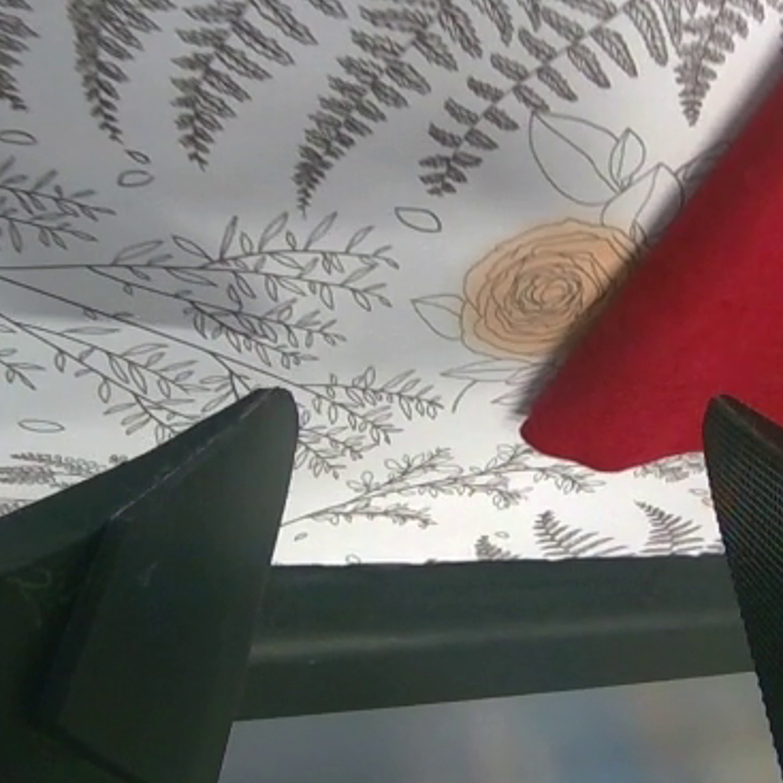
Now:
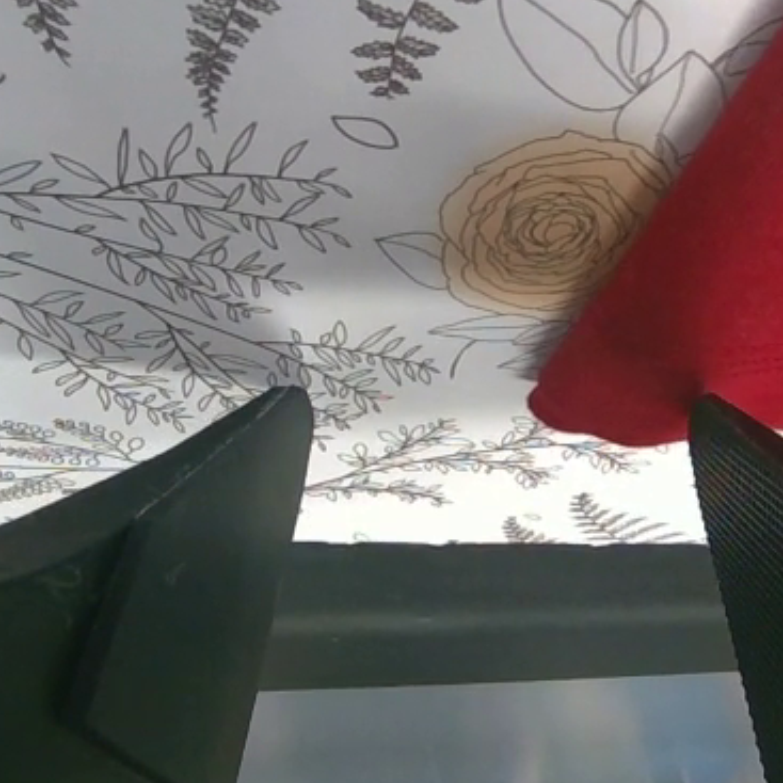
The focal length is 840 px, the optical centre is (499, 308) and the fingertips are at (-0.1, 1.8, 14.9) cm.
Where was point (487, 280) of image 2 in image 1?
[493, 332]
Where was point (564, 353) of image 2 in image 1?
[553, 388]
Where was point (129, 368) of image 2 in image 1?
[188, 408]
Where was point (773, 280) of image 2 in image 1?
[718, 330]
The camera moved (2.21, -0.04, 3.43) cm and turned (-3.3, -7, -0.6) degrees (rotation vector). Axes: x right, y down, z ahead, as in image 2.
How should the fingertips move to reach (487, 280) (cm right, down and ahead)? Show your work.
Same point in image 1: (493, 332)
Lens distortion: small
With the camera's turn undone = (493, 332) rotated by (3.3, 7, 0.6) degrees = (596, 284)
Parallax in x = 596 - 487 = 109 px
Pixels from centre = 596 - 499 = 97 px
Depth = (focal length * move right - pixels from centre * move ahead) / parallax = (840 * 2.21 - 97 * 3.43) / 109 = (1856.4 - 332.71) / 109 = 1523.69 / 109 = 14.0 cm
Right of the camera = (x - centre x) * depth / focal length = (487 - 499) * 14.0 / 840 = -0.2 cm
Down from the camera = (y - centre y) * depth / focal length = (280 - 308) * 14.0 / 840 = -0.5 cm
From the fingertips = (right, down, depth) - fingertips = (-0.2, -0.5, 14.0) - (-0.1, 1.8, 14.9) = (-0.1, -2.3, -0.9) cm
Would closing now pinch that exact spot? no
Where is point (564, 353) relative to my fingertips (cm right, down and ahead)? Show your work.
Same point in image 1: (553, 388)
Lens distortion: small
With the camera's turn undone = (553, 388) rotated by (3.3, 7, 0.6) degrees = (656, 341)
Parallax in x = 656 - 564 = 92 px
Pixels from centre = 656 - 499 = 157 px
Depth = (focal length * move right - pixels from centre * move ahead) / parallax = (840 * 2.21 - 157 * 3.43) / 92 = (1856.4 - 538.51) / 92 = 1317.89 / 92 = 14.3 cm
Right of the camera = (x - centre x) * depth / focal length = (564 - 499) * 14.3 / 840 = 1.1 cm
Down from the camera = (y - centre y) * depth / focal length = (353 - 308) * 14.3 / 840 = 0.8 cm
From the fingertips = (right, down, depth) - fingertips = (1.1, 0.8, 14.3) - (-0.1, 1.8, 14.9) = (1.2, -1.0, -0.6) cm
Would closing now pinch that exact spot? maybe
